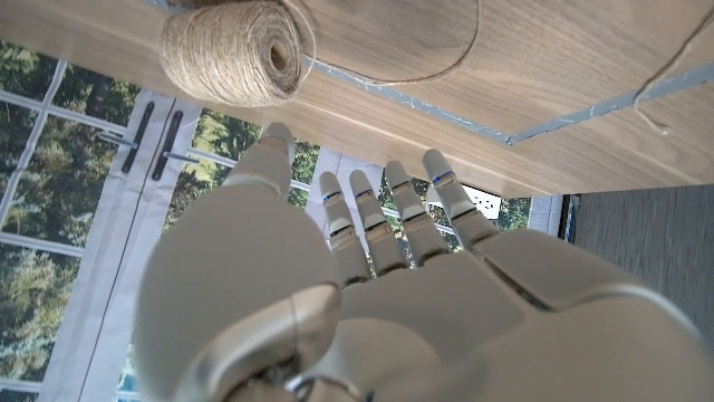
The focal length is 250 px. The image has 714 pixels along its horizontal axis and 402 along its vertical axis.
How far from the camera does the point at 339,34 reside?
0.212 meters

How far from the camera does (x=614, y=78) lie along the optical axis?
18.9 centimetres

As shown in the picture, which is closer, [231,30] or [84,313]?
[231,30]

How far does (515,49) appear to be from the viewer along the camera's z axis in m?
0.185

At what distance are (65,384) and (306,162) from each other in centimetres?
51.9

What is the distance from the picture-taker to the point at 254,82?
0.614 ft

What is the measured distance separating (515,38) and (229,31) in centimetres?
20.5

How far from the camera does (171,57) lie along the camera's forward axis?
0.203 metres

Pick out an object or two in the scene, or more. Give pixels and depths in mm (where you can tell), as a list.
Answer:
- spool (233, 50): 180 mm
- loose strand (454, 66)

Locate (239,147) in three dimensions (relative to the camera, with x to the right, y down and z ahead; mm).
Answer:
(-218, -107, 483)

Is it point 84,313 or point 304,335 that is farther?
point 84,313

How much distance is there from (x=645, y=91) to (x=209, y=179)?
0.563 meters

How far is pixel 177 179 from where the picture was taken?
0.450m

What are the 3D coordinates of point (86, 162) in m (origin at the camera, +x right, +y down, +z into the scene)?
(-0.447, -0.070, 0.419)

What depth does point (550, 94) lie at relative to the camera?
22.0 cm

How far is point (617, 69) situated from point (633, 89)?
0.031m

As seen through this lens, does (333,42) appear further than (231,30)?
Yes

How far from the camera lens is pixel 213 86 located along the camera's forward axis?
204mm
